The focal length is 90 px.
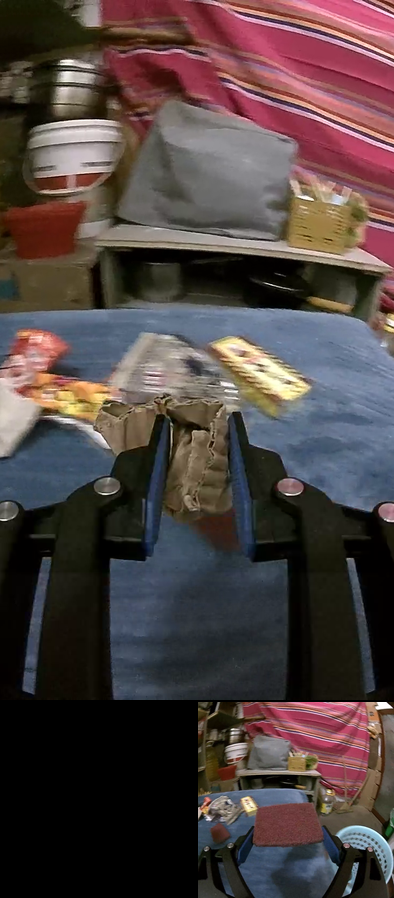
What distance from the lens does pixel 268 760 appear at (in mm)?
794

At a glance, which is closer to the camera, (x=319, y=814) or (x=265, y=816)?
(x=265, y=816)

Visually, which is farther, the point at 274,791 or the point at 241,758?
the point at 241,758

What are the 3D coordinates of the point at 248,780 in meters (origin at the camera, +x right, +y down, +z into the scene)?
(-0.502, -0.210, 0.878)

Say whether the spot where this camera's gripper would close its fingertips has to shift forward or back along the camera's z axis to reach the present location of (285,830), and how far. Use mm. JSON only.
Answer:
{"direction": "back", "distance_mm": 25}

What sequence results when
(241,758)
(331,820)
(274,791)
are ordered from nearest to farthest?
(274,791), (241,758), (331,820)

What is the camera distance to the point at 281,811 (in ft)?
0.406

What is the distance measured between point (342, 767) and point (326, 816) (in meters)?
0.742

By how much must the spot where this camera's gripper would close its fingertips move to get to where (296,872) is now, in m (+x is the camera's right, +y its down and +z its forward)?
(0.013, 0.107, 0.015)

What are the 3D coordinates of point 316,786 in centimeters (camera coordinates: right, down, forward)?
(18.9, -12.7, 82.9)

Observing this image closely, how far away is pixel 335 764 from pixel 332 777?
196 mm

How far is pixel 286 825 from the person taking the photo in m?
0.108

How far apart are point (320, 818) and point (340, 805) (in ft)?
1.507

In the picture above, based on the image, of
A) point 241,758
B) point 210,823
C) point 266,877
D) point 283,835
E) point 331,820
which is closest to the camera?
point 283,835

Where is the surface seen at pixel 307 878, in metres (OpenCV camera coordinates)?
(0.027, 0.151, 0.133)

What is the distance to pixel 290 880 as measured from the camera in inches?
5.05

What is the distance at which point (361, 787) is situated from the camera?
1.255 metres

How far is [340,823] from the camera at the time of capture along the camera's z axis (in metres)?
1.018

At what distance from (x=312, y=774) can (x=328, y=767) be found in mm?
543

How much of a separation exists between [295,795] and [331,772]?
3.133 ft

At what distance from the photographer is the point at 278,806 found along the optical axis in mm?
130

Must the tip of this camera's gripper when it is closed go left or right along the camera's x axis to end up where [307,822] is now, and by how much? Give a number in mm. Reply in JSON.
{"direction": "right", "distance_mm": 24}

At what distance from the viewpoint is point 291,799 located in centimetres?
41.1

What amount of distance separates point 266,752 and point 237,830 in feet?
2.472

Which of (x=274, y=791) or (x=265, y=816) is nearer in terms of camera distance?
(x=265, y=816)

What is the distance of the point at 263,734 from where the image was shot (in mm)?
870

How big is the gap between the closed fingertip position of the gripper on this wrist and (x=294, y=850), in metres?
0.106
